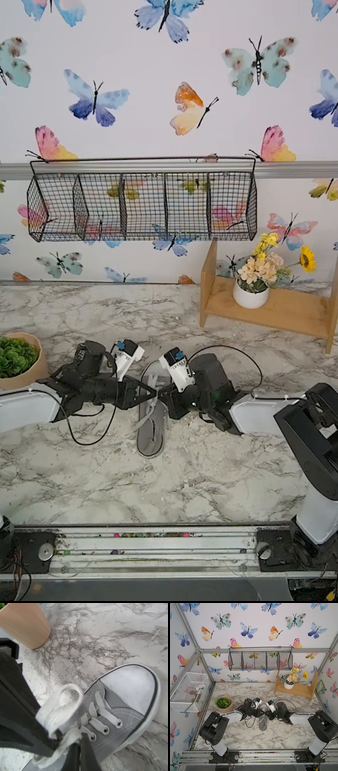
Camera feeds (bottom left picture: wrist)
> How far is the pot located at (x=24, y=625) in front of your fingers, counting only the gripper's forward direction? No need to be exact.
About 231 mm.
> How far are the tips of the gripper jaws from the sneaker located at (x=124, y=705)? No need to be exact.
About 63 mm.
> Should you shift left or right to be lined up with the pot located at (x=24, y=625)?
Left.
